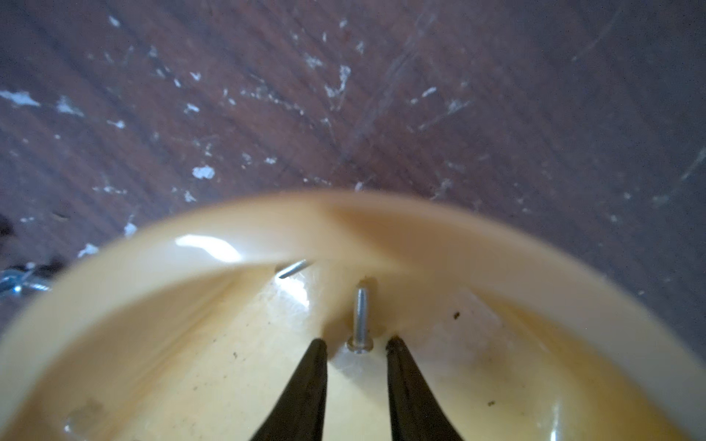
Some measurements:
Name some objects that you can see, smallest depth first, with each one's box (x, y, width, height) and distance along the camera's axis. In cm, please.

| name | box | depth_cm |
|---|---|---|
| silver metal screw | [276, 259, 37, 20] | 9.0 |
| silver metal screw | [347, 287, 26, 67] | 9.1 |

